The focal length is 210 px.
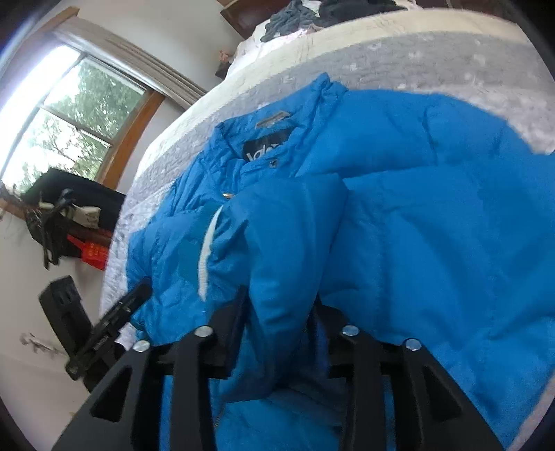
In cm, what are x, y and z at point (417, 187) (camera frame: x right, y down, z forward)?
(7.7, -2.7, 9.7)

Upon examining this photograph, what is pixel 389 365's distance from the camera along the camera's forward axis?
61mm

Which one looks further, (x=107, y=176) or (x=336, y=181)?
(x=107, y=176)

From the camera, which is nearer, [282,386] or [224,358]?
[224,358]

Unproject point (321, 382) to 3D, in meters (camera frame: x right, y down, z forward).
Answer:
(0.026, 0.085, 0.102)

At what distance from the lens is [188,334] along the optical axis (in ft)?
0.235

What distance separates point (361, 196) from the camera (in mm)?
117

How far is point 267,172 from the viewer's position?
0.614 ft

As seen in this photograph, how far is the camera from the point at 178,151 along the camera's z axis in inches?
15.81

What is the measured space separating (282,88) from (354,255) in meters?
0.256

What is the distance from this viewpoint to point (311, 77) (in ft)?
0.714

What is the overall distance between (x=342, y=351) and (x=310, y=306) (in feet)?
0.100

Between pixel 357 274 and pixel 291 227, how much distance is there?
4.4 centimetres

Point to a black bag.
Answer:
(63, 184)

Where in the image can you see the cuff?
(206, 256)

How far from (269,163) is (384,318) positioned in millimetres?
157

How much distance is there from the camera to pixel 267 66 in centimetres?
31.0

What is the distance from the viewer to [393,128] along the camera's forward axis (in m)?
0.118

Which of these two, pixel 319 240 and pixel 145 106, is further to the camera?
pixel 145 106

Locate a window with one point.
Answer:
(58, 132)
